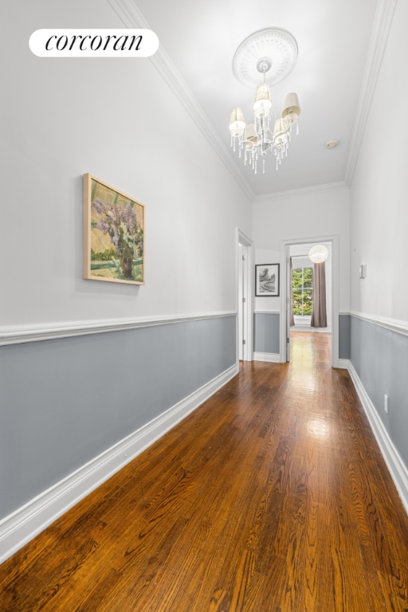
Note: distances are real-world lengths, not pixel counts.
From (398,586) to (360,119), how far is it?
3.47 metres

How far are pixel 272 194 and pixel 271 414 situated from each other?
12.0 feet

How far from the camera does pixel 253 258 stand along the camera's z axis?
4.86 m

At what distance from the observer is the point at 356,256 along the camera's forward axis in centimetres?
353

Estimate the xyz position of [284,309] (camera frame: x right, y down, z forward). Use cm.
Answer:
(135, 6, 464)

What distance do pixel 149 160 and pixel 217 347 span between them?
2.07 m

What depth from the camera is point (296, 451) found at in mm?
1882

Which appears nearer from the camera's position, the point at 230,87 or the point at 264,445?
the point at 264,445

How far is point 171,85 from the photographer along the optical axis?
2279 millimetres

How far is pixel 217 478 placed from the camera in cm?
161

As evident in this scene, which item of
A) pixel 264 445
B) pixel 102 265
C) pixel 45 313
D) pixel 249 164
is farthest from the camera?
pixel 249 164

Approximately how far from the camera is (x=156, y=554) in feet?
3.69

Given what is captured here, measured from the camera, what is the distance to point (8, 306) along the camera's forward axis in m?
1.12

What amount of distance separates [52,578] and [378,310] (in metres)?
2.50

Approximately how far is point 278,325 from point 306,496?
3404 millimetres

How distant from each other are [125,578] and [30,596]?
1.04ft

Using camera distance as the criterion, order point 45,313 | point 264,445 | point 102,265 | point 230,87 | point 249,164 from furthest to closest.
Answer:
point 249,164 → point 230,87 → point 264,445 → point 102,265 → point 45,313

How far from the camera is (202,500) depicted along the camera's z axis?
1431mm

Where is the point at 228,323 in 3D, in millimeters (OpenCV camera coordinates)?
(319, 225, 3611)

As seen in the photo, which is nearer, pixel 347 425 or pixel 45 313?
pixel 45 313

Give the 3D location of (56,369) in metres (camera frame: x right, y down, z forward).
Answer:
(-0.70, 0.30, 1.31)

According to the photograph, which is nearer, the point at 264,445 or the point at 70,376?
the point at 70,376

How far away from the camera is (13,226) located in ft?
3.76
